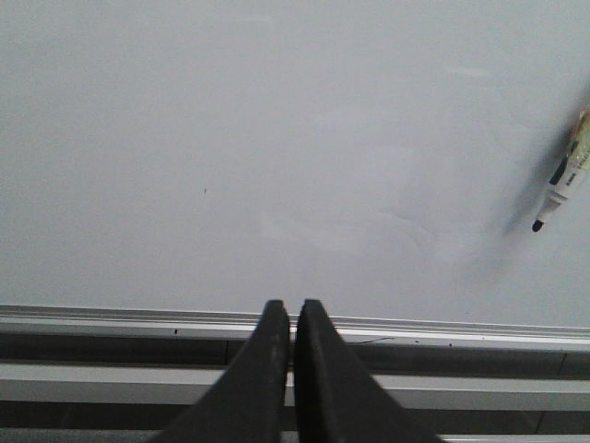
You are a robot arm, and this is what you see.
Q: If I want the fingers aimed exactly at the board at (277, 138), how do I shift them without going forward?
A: 0.8 cm left; 1.4 cm up
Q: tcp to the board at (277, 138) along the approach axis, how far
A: about 16.6 cm
